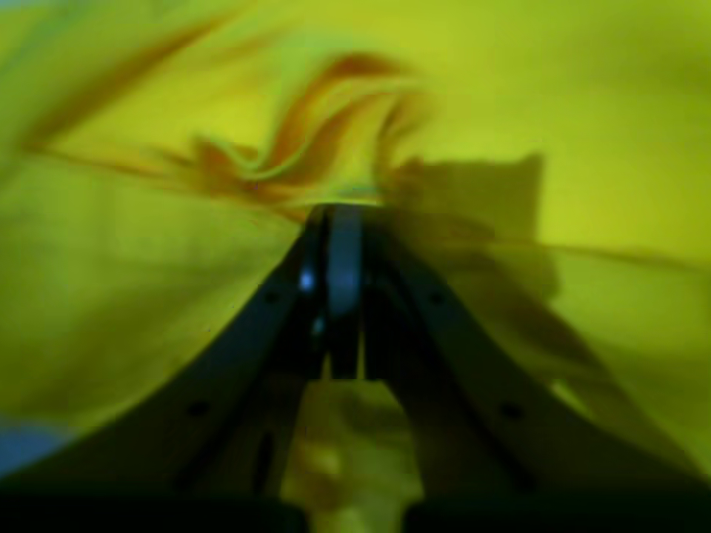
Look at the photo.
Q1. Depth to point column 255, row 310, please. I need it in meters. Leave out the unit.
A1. 0.079

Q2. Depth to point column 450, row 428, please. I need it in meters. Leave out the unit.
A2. 0.066

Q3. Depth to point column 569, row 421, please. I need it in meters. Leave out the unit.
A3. 0.057

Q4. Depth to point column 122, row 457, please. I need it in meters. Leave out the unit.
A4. 0.049

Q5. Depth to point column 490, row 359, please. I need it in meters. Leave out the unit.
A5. 0.068

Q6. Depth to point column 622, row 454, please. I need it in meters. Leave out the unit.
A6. 0.052

